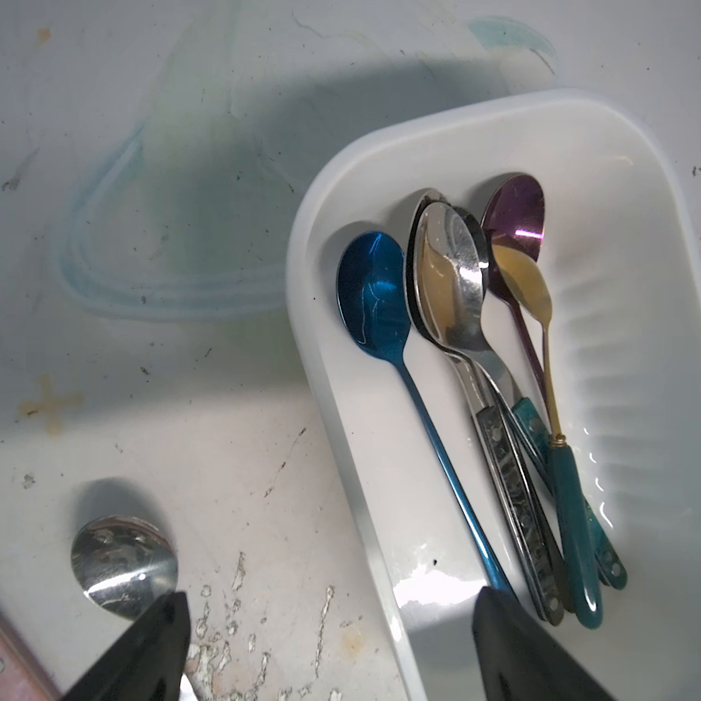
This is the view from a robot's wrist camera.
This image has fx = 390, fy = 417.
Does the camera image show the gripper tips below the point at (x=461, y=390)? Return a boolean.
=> True.
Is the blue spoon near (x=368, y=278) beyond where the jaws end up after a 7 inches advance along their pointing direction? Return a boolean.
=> false
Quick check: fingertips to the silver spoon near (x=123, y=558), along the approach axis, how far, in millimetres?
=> Something like 40 millimetres.
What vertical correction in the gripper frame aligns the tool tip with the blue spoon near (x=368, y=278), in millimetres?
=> Move the gripper 44 millimetres up.
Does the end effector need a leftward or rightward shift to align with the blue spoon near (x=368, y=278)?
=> Right, no doubt.
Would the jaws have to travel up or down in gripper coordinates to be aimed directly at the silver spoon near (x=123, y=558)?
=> Move the gripper down.
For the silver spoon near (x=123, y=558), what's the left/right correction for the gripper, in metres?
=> 0.080 metres left, roughly.
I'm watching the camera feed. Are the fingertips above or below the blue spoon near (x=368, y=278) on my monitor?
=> In the photo, the fingertips are below the blue spoon near (x=368, y=278).
